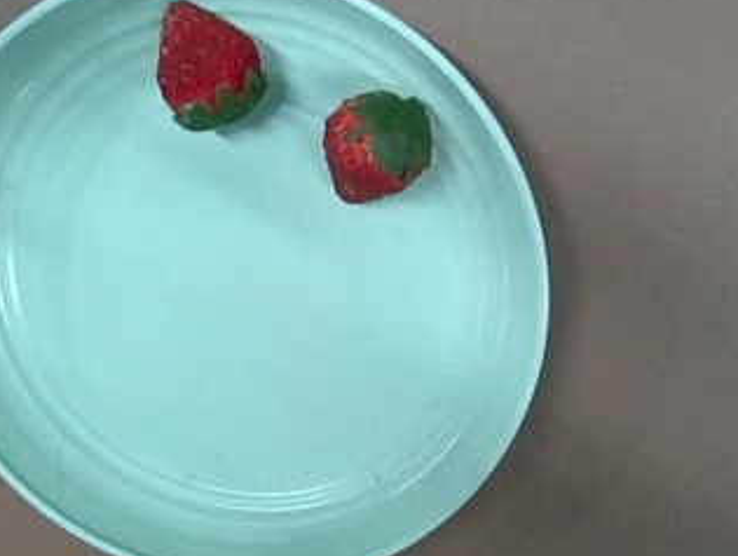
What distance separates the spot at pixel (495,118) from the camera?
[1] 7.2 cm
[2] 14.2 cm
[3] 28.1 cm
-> 3
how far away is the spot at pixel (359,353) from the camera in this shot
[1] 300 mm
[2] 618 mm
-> 1
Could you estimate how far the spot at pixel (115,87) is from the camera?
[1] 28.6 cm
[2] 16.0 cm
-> 1
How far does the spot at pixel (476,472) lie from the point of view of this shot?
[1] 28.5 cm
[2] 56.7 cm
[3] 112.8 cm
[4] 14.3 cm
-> 1
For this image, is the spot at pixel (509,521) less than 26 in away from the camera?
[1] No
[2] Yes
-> 2
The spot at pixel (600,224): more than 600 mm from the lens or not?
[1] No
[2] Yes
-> 1
